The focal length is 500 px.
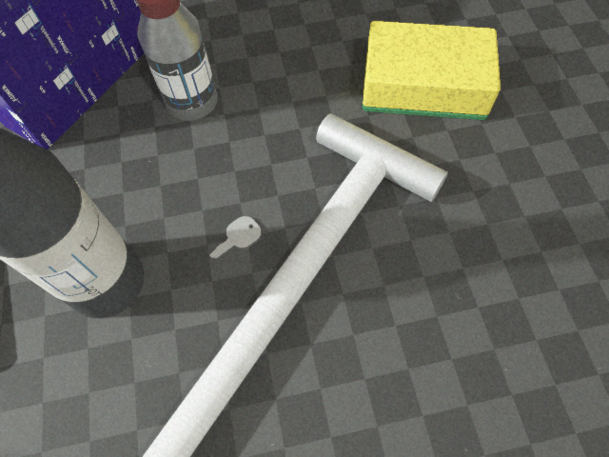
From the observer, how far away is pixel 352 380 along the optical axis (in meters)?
0.35

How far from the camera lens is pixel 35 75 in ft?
1.31

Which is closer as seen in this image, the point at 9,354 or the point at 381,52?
the point at 9,354

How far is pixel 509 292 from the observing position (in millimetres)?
377

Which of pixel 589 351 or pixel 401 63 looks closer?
pixel 589 351

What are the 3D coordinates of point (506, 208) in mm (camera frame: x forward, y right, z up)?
(408, 165, 16)

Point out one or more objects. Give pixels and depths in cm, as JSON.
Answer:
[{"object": "key", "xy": [239, 236], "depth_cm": 39.9}, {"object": "hammer", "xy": [295, 276], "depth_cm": 36.0}, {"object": "sponge", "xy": [431, 70], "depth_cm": 42.3}, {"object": "bottle", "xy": [177, 58], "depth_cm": 39.1}]

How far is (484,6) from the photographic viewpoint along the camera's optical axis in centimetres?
51.3

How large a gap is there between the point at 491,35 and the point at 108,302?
38.5 centimetres

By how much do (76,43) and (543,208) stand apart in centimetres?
41.0

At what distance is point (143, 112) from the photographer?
0.46 m

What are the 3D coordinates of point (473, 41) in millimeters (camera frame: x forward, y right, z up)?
(437, 147, 163)

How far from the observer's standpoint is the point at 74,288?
1.052 feet

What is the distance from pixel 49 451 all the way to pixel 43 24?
0.31 metres

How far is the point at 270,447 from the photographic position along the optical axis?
0.33m

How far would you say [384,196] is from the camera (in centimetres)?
41.6

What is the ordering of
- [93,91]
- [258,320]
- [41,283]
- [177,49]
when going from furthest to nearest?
[93,91]
[177,49]
[258,320]
[41,283]

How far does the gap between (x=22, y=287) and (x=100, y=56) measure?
0.691ft
